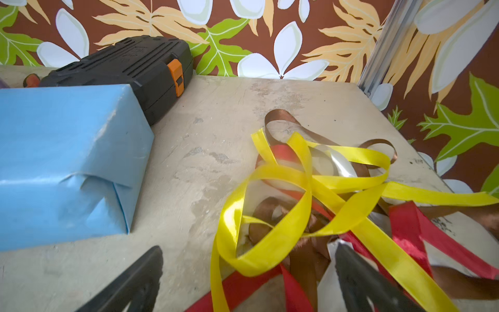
The up/down offset of the light blue box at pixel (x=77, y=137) from the tool axis, in the tool frame, is 3.9cm up.
Along where the gripper points, the separation between its tips and the yellow ribbon is 2.3cm.
Only counting the approach direction, the light blue box is forward of the fingertip plane by 6.4cm.
Relative to the end effector, the light blue box falls on the left.
